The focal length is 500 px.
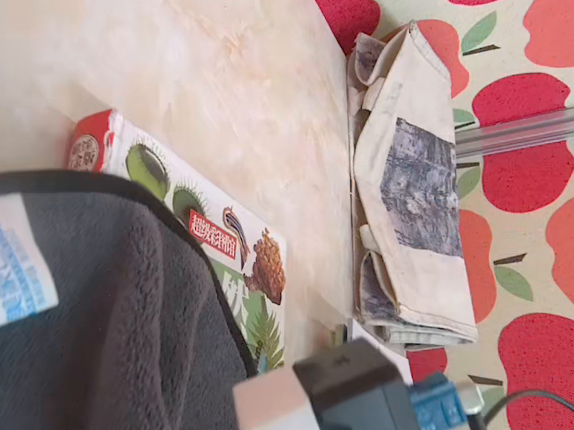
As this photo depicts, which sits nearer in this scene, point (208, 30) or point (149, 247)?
point (149, 247)

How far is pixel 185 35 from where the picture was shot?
0.324 metres

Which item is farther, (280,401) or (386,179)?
(386,179)

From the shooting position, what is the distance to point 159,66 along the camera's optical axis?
11.54 inches

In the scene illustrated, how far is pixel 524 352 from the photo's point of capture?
78.0cm

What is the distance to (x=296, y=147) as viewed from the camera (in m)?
0.481

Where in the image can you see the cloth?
(8,416)

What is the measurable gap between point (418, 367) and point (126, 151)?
720 millimetres

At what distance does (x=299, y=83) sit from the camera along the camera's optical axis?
507mm

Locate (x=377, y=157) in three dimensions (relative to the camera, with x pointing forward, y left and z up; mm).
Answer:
(655, -108, 66)

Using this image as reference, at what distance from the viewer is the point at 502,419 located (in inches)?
29.83

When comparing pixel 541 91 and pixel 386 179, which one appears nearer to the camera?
pixel 386 179

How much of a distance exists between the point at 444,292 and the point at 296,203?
0.266 meters

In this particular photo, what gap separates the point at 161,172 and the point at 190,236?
0.034 metres

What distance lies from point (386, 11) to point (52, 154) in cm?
56.4

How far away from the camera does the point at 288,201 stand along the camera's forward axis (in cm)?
44.6

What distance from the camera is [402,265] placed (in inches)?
23.57

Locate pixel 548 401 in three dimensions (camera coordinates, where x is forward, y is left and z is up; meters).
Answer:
(0.746, -0.356, -0.246)

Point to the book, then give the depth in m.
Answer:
(248, 262), 0.301 m
